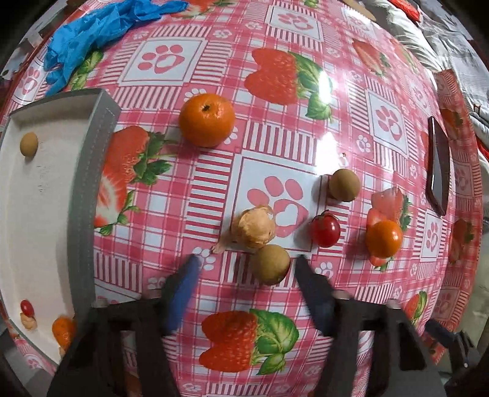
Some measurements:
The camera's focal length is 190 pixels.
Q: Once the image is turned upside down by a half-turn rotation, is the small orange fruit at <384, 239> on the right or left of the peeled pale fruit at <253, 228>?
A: left
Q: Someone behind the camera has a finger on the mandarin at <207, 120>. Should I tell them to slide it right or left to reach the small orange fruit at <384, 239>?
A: right
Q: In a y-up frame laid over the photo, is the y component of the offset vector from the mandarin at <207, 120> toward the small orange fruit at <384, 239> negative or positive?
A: negative
